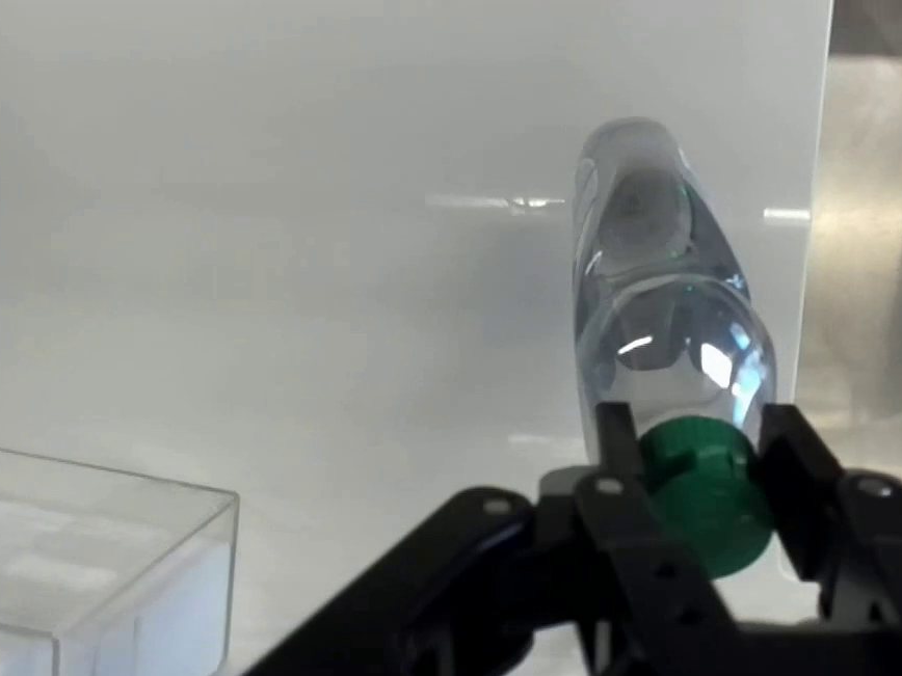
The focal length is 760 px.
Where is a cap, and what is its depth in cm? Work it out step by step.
Location: (712, 523)
Edges: (684, 417), (730, 575)
Apparent span = √((730 − 684)² + (575 − 417)²) = 165 px
Real span ≈ 3.5 cm
Distance from the camera = focal length × real span ÷ apparent span = 760 × 3.5 ÷ 165 = 16.1 cm
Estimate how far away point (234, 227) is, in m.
0.418
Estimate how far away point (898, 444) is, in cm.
59.8
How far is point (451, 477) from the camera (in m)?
0.442
